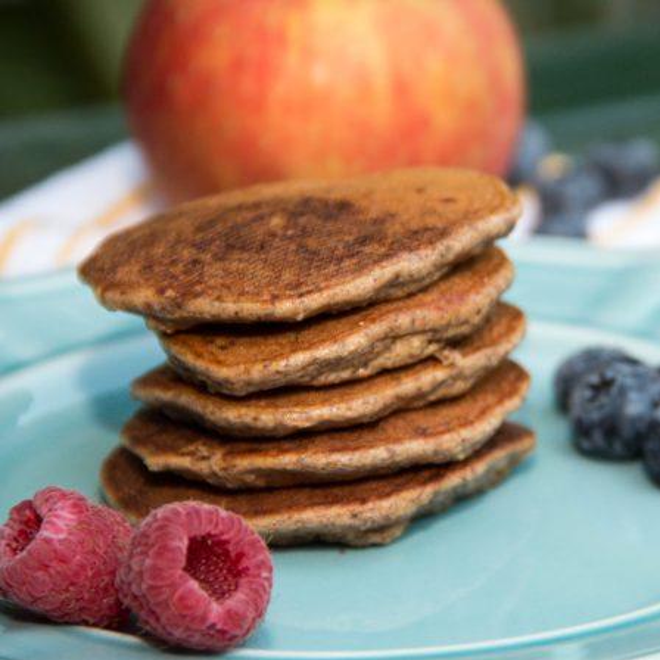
If I drew a straight line from the raspberry at (196, 576) to the pancake at (299, 248), how long would it be? No need to be exact. Answer in a sentence.
Answer:
The segment joining the raspberry at (196, 576) and the pancake at (299, 248) has a length of 56 millimetres.
How far is the surface at (271, 503) from the stack of pancake at (323, 351)? No need to be exact. Answer in a sentence.
Answer:
The segment joining the surface at (271, 503) and the stack of pancake at (323, 351) has a length of 26 millimetres.
What distance separates the pancake at (299, 248) from the camera? No need to be exact. Answer in a sentence.
Answer:
The pancake at (299, 248) has a depth from the camera of 313 millimetres.
dist the surface at (28, 579) to the surface at (158, 111)? No need to be exact. Answer in a sentence.
Answer:
From the surface at (28, 579) to the surface at (158, 111) it is 172 millimetres.
The surface at (158, 111) and the raspberry at (196, 576): which of them is farther from the lens? Answer in a sentence.
Answer:
From the camera's viewpoint, the farther of the surface at (158, 111) and the raspberry at (196, 576) is the surface at (158, 111).
Estimate the distance between the camera and the stack of pancake at (323, 351). No need to be exact. Answer in a sentence.
Answer:
The stack of pancake at (323, 351) lies at roughly 301 millimetres from the camera.
